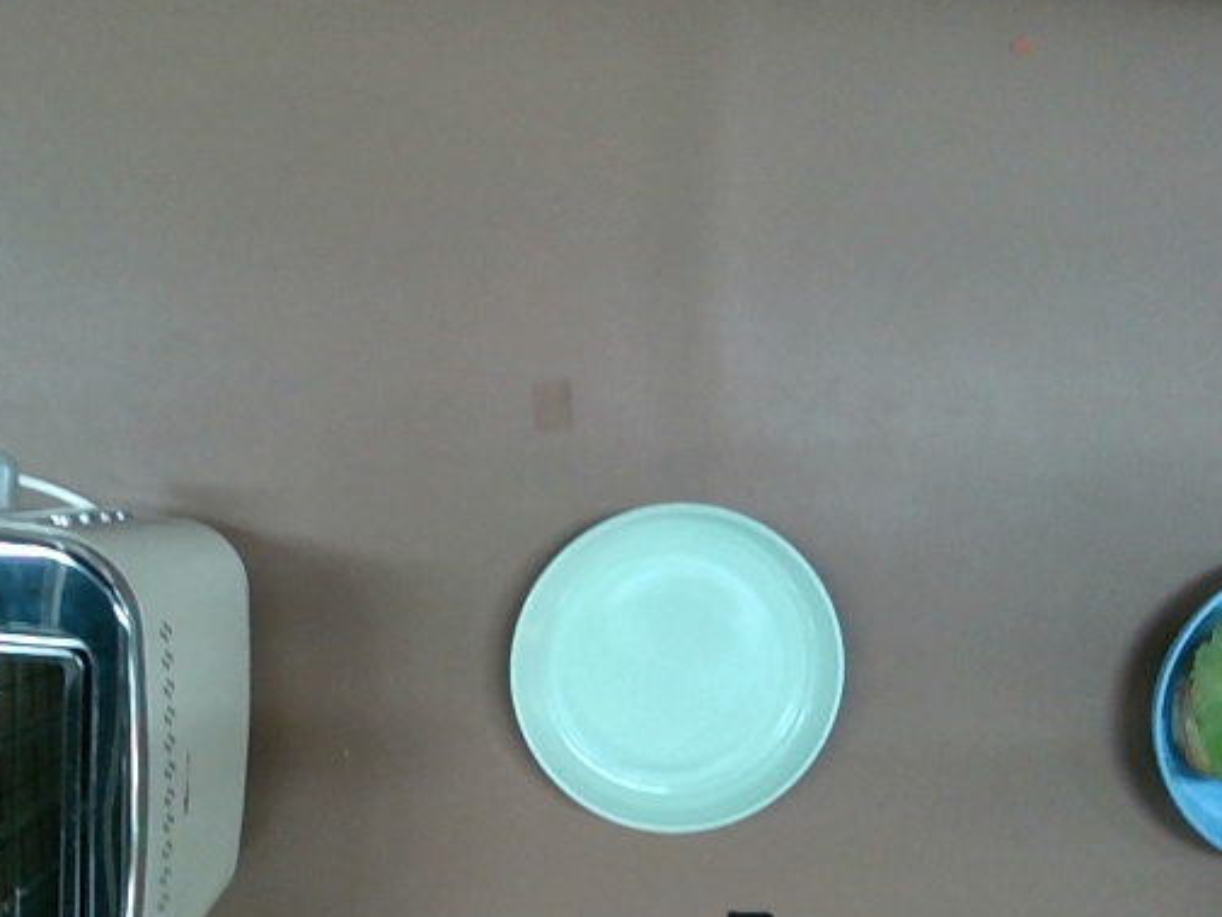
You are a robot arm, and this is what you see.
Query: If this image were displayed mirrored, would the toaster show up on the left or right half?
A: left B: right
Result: B
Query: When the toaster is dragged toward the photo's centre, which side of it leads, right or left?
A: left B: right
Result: B
